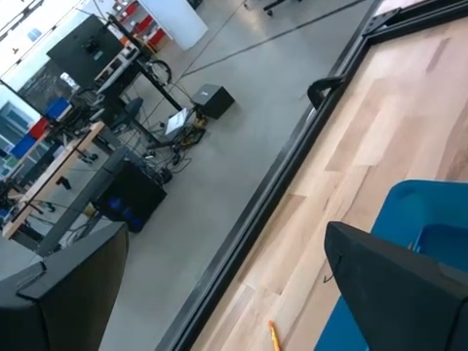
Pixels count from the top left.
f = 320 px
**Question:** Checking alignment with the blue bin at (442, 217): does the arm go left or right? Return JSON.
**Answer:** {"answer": "right"}

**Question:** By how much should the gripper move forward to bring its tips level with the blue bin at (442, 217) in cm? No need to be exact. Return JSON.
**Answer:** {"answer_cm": 21}

